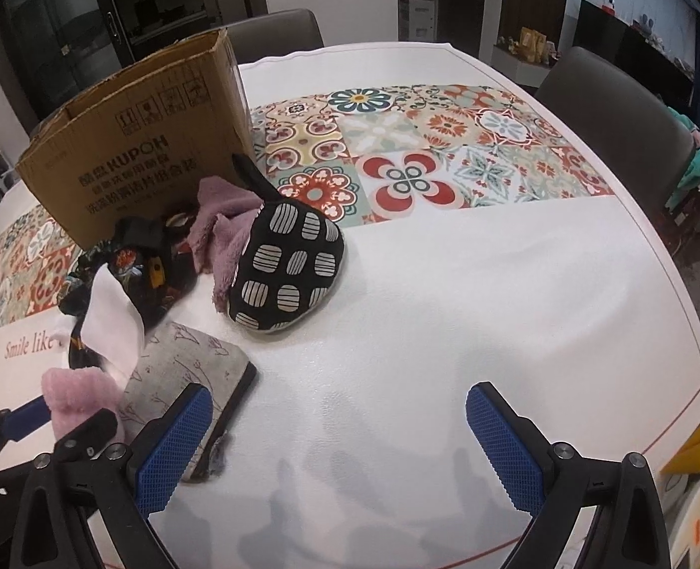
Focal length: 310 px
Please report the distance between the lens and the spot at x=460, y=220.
approx. 26.0 centimetres

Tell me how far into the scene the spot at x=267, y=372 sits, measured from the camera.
approx. 19.8 centimetres

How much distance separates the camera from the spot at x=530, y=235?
approx. 24.9 centimetres

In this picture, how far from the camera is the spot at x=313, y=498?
approx. 15.4 centimetres

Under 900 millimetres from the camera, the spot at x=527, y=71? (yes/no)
no

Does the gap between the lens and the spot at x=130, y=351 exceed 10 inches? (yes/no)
no

